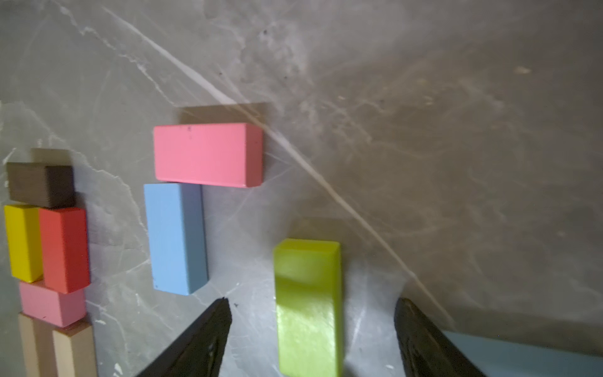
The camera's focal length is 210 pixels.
Q1. The light blue block at (174, 202): how long, in millimetres? Roughly is fine.
A1. 61

Q2. Determine whether the green block at (306, 261) or the light blue block at (174, 202) is closer to the camera.
A2. green block

Q3. Planning a pinch grasp on the light blue block at (174, 202): how wide is it, in millimetres? Roughly is fine.
A3. 32

Q4. Please report the distance between the lens and the pink block at (202, 153). Answer in millimetres. Roughly is fine.
A4. 108

